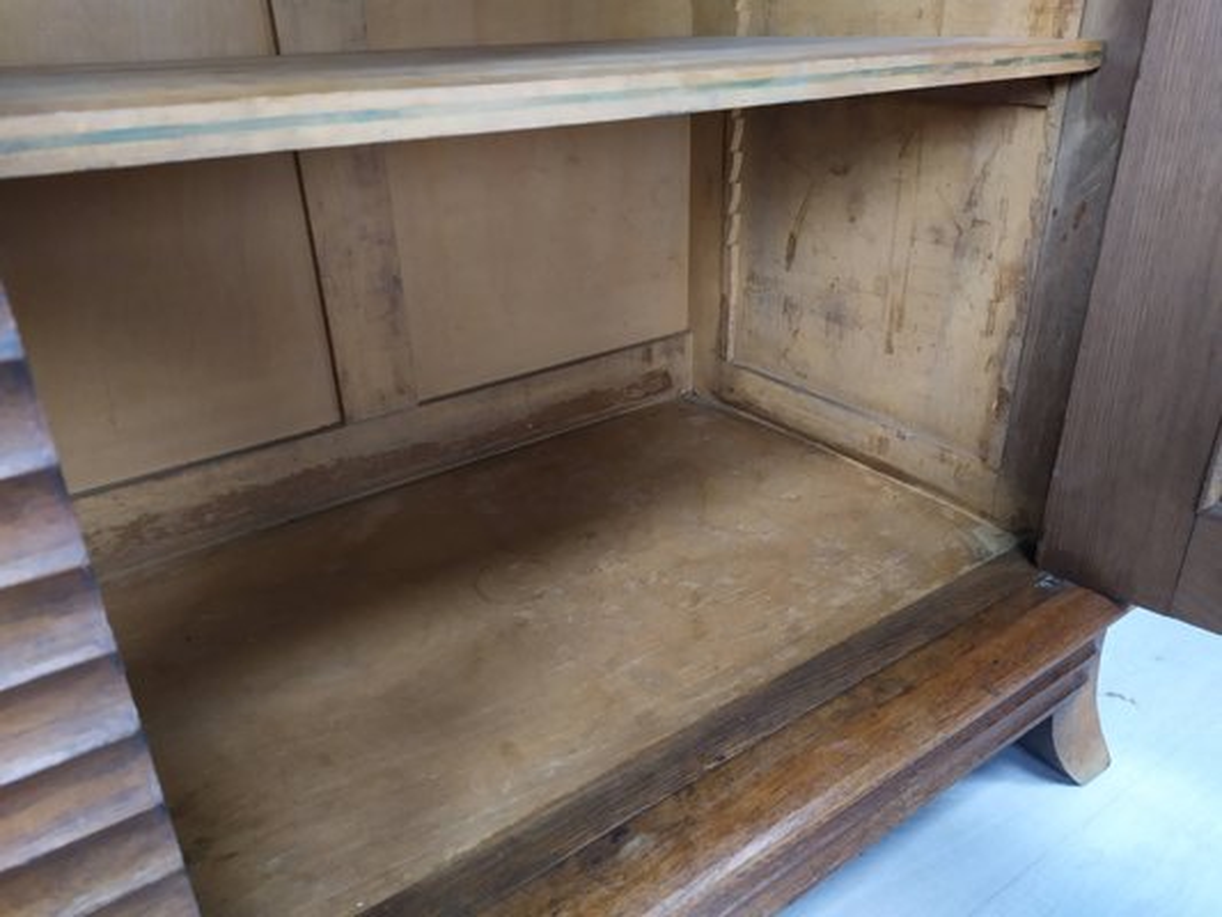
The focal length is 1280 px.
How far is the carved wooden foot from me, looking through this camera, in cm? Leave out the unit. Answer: 103.5
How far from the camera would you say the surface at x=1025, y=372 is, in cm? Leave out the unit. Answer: 105.5
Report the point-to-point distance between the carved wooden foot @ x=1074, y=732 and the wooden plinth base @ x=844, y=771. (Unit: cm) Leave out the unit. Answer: 28.4
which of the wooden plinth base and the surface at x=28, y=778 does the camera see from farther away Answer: wooden plinth base
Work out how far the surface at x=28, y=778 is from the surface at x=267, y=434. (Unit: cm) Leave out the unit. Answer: 56.8
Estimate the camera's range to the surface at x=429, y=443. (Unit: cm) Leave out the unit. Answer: 124.1
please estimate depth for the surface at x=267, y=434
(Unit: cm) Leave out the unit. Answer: 114.9
